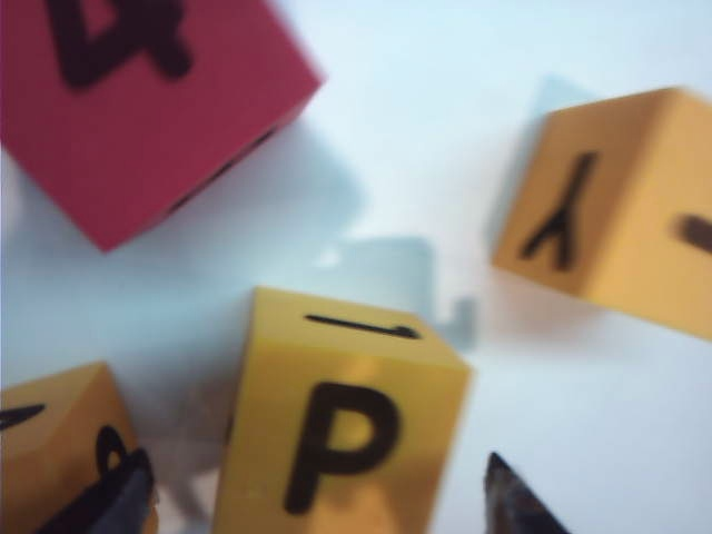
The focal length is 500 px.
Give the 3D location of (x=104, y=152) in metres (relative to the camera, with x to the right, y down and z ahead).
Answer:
(-0.045, -0.020, 0.088)

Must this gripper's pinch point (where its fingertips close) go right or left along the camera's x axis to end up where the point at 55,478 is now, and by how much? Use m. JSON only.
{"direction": "left", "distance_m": 0.051}

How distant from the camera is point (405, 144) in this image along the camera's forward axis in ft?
0.489

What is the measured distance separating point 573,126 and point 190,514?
0.162 metres

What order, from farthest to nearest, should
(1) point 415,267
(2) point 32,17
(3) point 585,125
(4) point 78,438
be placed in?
(1) point 415,267 → (3) point 585,125 → (4) point 78,438 → (2) point 32,17

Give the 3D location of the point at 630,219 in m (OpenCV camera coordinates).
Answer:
(0.059, -0.011, 0.112)

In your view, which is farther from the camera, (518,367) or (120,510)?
(518,367)

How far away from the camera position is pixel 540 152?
0.153 metres

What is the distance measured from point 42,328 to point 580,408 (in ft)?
0.568

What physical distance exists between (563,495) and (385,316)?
0.105 metres

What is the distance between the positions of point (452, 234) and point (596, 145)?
1.88 inches

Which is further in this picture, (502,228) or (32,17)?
(502,228)

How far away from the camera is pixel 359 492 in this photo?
0.113 m

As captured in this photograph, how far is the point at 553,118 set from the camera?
0.151 m

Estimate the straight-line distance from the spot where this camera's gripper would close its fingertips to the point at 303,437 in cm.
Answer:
1.3

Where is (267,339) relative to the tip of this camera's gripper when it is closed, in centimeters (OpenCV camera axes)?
(-1.1, -2.3, 0.7)

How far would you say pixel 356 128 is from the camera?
145 millimetres

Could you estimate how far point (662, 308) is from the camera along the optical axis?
11.9cm

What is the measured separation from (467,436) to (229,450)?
0.310 feet

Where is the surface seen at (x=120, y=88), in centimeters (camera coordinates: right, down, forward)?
(-4.1, -3.0, 8.6)

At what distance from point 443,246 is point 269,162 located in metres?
0.058

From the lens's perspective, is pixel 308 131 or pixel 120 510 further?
pixel 308 131

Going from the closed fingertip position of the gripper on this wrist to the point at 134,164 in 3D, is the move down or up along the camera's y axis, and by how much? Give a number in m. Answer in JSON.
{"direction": "up", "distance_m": 0.056}

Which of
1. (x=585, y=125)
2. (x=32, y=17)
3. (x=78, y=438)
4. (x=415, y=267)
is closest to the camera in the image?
(x=32, y=17)

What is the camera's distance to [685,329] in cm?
12.2

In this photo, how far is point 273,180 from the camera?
0.471ft

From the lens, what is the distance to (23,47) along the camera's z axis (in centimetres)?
8.2
